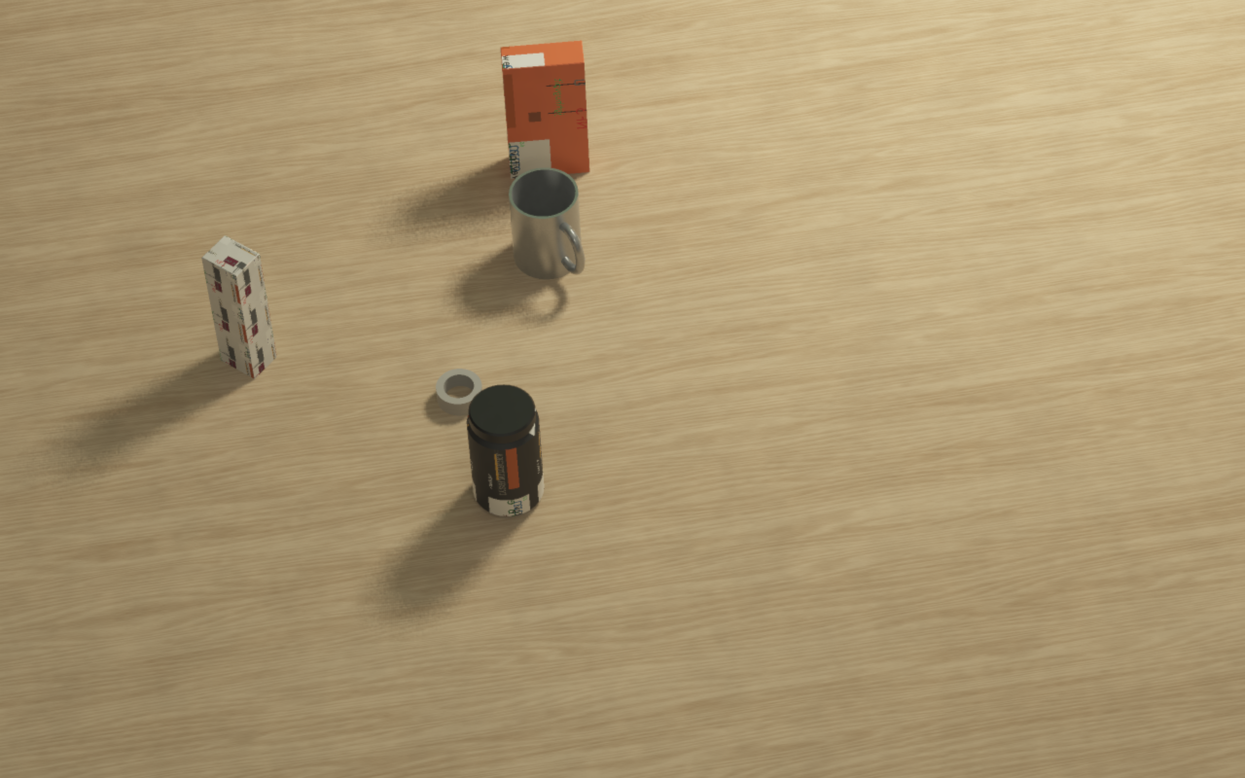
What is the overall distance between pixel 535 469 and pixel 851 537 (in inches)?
12.84

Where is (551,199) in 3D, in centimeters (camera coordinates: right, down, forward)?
(-7.6, -20.5, 351.9)

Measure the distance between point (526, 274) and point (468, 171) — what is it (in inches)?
6.65

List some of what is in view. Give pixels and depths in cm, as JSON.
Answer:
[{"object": "box", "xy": [239, 306], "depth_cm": 334.7}]

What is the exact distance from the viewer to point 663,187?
3.60m

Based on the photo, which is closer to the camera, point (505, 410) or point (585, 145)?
point (505, 410)

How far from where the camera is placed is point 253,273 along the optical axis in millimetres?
3334

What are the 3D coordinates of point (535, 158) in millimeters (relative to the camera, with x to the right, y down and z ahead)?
(-96, -255, 3587)

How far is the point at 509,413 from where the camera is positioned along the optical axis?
3.22 metres

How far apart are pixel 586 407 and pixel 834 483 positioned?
275mm

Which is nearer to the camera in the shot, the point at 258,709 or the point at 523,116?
the point at 258,709

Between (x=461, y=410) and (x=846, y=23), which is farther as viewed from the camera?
(x=846, y=23)

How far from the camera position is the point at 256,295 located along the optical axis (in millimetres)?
3358

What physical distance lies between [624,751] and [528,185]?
26.94 inches

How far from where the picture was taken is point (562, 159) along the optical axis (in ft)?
11.78

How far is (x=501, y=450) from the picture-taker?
3.22m

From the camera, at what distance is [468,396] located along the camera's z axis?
3.39m

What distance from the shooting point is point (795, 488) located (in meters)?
3.32
